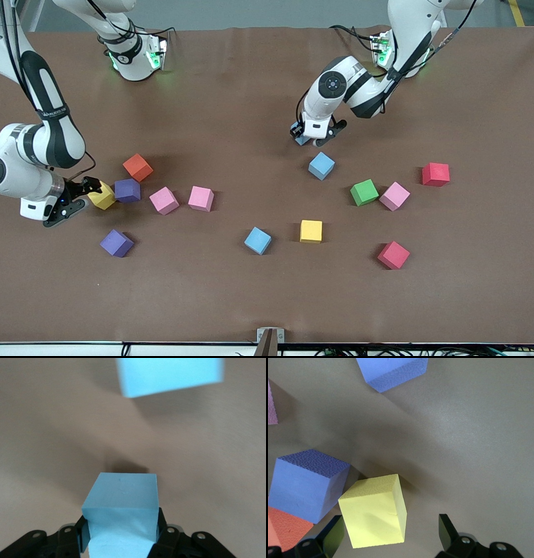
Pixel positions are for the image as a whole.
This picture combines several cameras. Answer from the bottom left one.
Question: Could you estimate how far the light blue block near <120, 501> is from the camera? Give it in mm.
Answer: 130 millimetres.

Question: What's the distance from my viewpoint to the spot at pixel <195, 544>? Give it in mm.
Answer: 103 millimetres.

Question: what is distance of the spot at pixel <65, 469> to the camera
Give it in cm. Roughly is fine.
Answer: 19 centimetres.

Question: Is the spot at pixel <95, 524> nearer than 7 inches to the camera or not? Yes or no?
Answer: Yes.

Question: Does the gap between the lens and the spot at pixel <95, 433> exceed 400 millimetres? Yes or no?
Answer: No.

